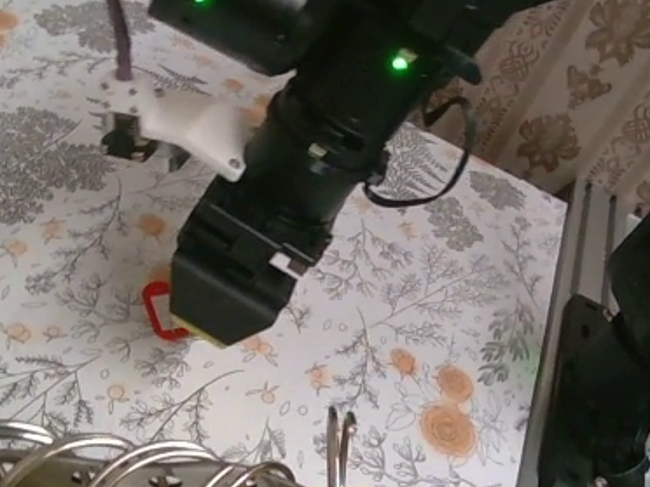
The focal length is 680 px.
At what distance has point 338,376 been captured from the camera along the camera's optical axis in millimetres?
441

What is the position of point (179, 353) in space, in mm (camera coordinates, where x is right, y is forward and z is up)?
(-89, 414, -68)

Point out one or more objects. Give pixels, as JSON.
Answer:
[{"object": "keyring", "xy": [336, 456]}]

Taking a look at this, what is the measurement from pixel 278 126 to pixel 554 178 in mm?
523

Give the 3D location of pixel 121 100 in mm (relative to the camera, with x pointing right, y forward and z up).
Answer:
(-99, 335, 70)

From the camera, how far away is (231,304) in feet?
1.102

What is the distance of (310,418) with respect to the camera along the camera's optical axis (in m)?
0.412

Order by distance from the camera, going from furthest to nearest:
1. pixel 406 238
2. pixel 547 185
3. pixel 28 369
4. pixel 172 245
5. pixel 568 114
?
pixel 547 185, pixel 568 114, pixel 406 238, pixel 172 245, pixel 28 369

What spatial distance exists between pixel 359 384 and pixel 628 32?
1.459ft

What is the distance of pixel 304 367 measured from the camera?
438 mm

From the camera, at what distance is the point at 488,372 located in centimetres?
48.8

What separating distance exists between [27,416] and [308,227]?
0.591 ft

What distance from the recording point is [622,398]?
454mm

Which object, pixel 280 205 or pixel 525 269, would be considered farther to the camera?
pixel 525 269

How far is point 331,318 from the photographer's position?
1.564 feet

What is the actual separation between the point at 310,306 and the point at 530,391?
17.1 cm

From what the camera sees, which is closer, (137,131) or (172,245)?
(137,131)

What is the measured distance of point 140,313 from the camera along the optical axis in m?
0.428
